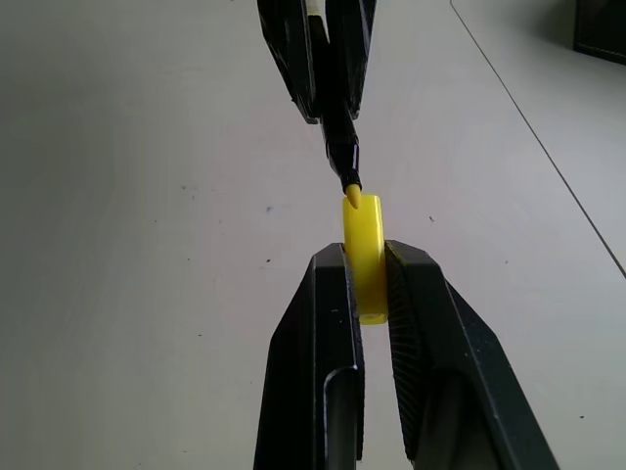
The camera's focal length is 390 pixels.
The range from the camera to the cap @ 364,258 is 9 cm.
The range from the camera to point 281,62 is 11 cm.
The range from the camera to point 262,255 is 21 cm.
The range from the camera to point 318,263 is 8 cm.
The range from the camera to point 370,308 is 9 cm.
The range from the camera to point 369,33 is 11 cm.
